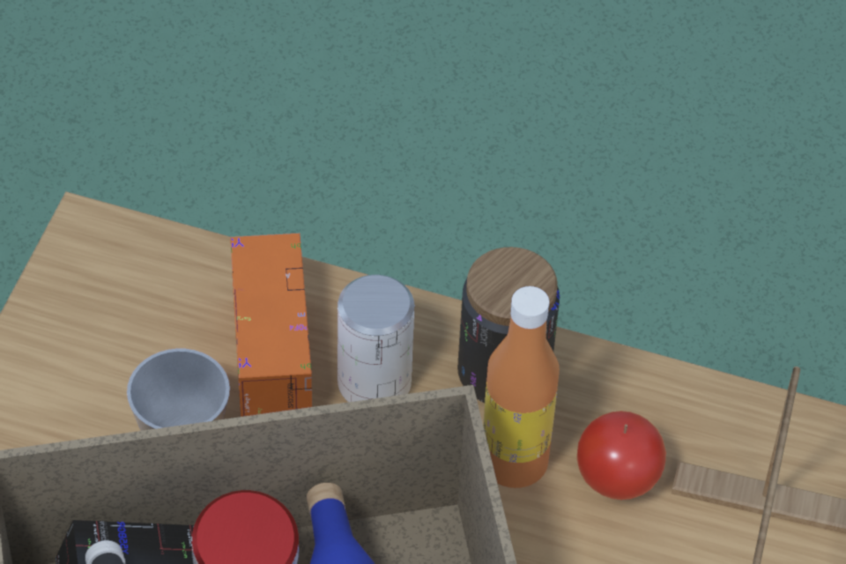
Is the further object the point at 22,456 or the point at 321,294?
the point at 321,294

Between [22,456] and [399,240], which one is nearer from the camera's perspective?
[22,456]

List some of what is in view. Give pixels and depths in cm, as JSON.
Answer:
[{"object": "can", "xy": [374, 338], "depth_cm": 217.9}, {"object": "bottle", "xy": [522, 394], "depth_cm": 211.4}]

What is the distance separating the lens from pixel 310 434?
208.2cm

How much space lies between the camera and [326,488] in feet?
6.91

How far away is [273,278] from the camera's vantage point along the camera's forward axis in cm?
224.6

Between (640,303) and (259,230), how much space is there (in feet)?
1.71

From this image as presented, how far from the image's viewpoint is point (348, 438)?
209.7cm

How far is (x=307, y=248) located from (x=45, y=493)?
136.8 centimetres

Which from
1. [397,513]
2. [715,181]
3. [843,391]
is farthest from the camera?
[715,181]

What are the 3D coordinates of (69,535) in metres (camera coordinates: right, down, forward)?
(-0.288, 0.206, 2.072)

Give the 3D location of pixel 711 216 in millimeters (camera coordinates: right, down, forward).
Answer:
(394, -90, 3473)

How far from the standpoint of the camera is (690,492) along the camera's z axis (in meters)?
2.21

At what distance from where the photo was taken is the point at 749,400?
2.29 m

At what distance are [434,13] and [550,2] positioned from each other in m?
0.17

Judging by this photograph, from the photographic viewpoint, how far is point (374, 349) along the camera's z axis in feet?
7.19

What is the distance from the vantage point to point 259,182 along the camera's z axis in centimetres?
348.7

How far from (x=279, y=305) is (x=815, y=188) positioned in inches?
57.12
